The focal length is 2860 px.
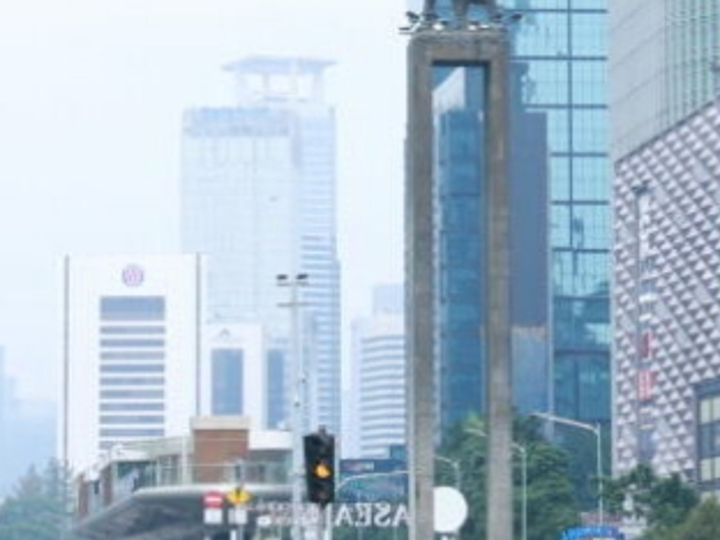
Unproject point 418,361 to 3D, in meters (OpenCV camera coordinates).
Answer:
(1.21, 1.87, 58.89)

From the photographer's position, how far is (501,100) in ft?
198

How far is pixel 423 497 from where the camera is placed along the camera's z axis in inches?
2270

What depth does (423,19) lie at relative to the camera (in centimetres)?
5992

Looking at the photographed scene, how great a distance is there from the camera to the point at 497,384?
5854cm

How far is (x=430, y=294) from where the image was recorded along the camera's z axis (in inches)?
2344

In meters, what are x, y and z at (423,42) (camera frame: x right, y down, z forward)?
(1.31, -4.71, 59.36)

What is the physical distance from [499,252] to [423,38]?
4787 mm

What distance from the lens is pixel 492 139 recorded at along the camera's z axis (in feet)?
195

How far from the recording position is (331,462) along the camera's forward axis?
4032cm

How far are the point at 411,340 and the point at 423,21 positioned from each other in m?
6.72

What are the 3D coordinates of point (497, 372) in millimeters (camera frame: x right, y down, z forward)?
(2816, 2106, 58734)

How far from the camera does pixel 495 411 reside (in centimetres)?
5829

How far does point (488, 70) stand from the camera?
59.9 m
